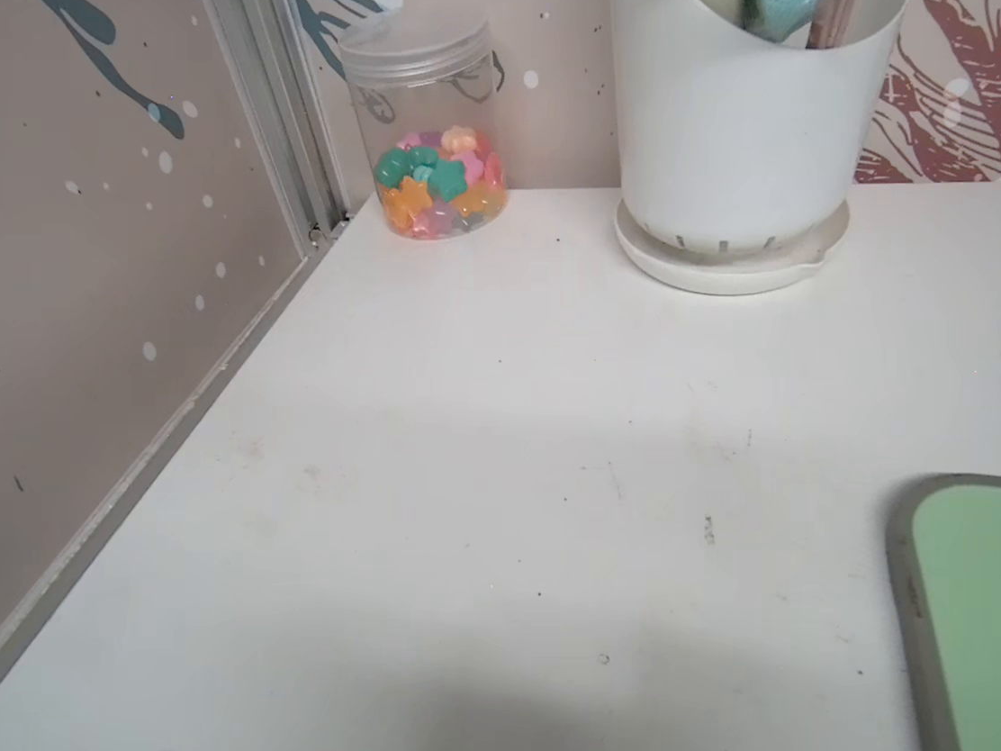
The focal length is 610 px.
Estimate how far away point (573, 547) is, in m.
0.222
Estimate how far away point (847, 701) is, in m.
0.172
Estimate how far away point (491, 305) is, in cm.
33.5
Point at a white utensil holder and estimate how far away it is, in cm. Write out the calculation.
Location: (750, 102)
Edges: (617, 104), (873, 104)
Span in the image = 873 - 617 = 256 px
True span ~ 11.0 cm
Depth = focal length * true span / span in the image = 610 * 11.0 / 256 = 26.2 cm
